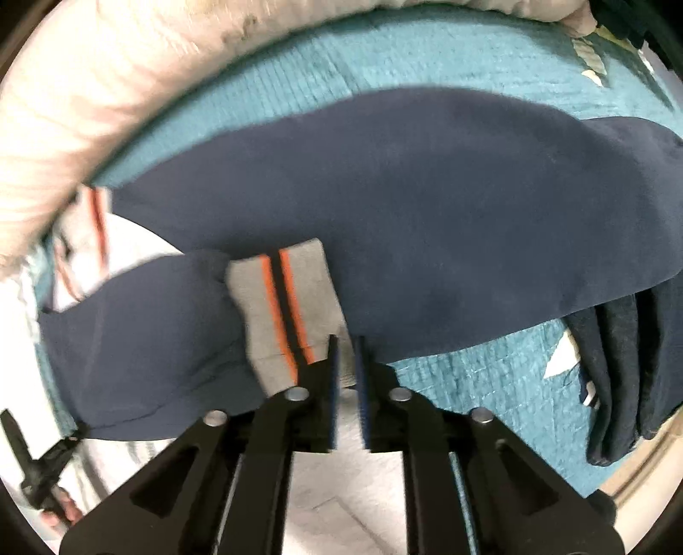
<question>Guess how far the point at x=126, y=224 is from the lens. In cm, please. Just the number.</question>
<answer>17.6</answer>
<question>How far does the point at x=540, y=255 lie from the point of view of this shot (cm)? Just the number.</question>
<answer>12.7</answer>
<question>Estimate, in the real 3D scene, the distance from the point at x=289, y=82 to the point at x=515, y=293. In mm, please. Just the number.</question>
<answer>225</answer>
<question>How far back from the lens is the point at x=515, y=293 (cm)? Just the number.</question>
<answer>13.2</answer>
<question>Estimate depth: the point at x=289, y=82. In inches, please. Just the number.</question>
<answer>6.6</answer>
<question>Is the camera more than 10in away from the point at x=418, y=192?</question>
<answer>No.</answer>
